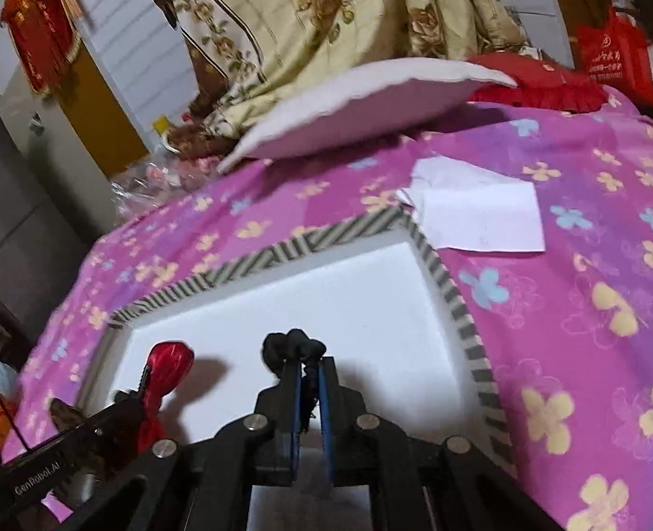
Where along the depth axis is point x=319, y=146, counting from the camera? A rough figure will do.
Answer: 411 mm
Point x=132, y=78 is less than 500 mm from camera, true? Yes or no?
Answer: no
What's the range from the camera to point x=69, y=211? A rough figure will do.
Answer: 1237 mm
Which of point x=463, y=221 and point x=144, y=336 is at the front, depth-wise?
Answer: point x=463, y=221
